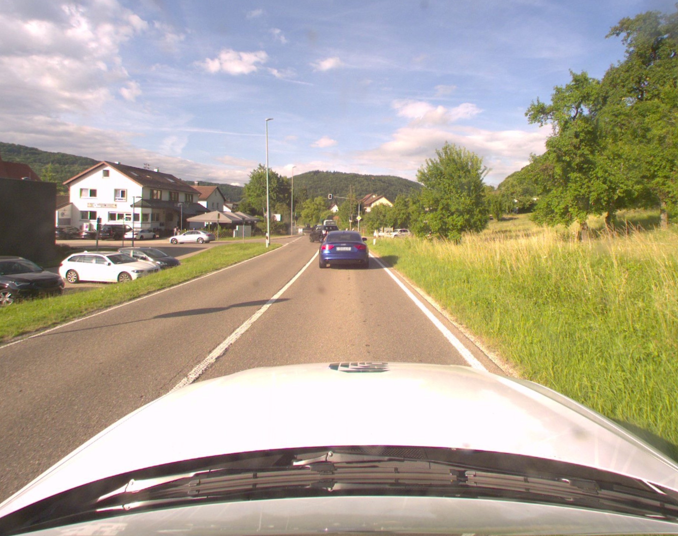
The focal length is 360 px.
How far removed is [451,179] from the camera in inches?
896

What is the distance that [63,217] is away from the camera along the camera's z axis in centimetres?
4954

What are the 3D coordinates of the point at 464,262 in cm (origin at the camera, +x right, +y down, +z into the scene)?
(408, -19, 1170)

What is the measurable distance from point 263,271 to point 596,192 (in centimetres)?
1499

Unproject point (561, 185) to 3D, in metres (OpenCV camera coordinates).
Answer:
(12.03, -4.35, 18.78)

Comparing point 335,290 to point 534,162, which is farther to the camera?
point 534,162

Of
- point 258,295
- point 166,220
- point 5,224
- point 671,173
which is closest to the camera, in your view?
point 258,295

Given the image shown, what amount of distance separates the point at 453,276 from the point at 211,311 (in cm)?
578

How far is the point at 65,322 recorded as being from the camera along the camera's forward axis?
20.9ft

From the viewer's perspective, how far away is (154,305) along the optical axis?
7419mm

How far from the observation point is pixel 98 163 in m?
48.8

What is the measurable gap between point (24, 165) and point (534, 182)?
280ft

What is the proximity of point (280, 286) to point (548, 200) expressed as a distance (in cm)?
1547

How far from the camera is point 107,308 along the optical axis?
741 centimetres

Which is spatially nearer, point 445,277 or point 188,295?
point 188,295

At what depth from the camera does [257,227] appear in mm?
56704

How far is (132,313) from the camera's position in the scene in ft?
22.6

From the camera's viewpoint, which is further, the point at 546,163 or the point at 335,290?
the point at 546,163

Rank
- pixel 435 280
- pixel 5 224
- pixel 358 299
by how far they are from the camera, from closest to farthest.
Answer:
1. pixel 358 299
2. pixel 435 280
3. pixel 5 224

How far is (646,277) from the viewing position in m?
7.08

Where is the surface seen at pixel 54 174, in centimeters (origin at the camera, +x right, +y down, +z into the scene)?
(-4910, -1598, 6346)

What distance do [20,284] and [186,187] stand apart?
177ft

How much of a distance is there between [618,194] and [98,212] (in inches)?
2248
